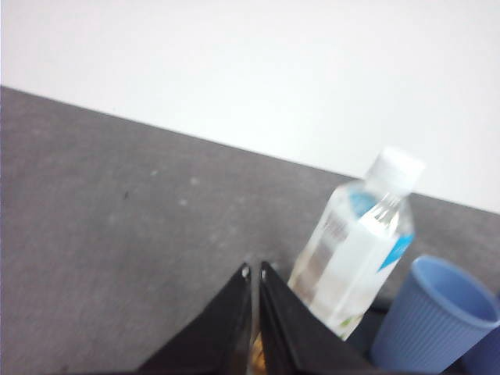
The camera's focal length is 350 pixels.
### will need to grip the white cap, how wide is it
A) 1.9 inches
B) 1.1 inches
B)

### At what distance from the camera does the white cap appear?
A) 9.0 inches
B) 18.1 inches
C) 72.4 inches
D) 36.2 inches
A)

